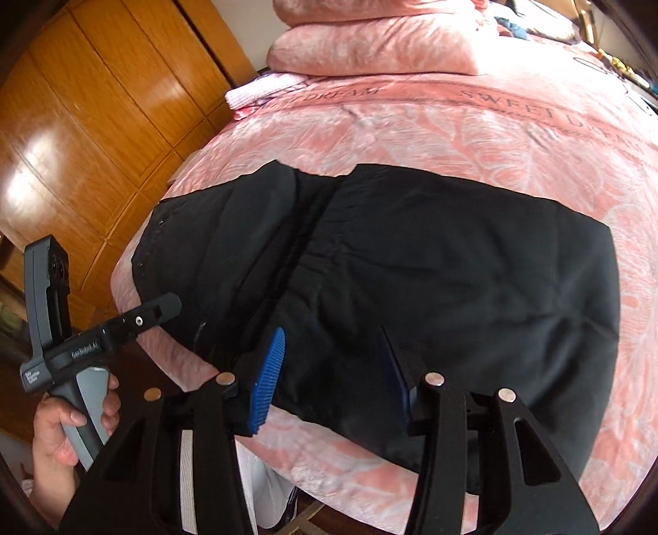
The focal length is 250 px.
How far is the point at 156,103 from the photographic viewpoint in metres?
1.14

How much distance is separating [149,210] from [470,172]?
5.785ft

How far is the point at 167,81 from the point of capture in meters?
1.14

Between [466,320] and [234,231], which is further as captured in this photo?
[234,231]

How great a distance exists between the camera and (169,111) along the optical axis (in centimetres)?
124.8

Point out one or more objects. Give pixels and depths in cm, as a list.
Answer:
- pink bedspread [493,136]: 25.1 cm

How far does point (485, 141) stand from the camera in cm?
25.1

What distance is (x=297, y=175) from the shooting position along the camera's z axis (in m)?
0.28

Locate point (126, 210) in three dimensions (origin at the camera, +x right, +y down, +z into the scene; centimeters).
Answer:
(-129.0, -37.4, 118.1)

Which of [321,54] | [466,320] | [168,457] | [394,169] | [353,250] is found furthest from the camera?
[321,54]

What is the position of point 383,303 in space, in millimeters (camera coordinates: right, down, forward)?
(32, 20, 150)

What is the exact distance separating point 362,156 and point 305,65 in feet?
1.64

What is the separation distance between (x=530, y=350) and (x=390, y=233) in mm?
120

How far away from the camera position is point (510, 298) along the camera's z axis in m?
0.12

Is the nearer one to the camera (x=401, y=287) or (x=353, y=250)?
(x=401, y=287)

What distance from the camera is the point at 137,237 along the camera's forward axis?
0.54 m

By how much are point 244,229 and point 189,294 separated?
0.10m

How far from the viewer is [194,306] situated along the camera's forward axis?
0.770 feet
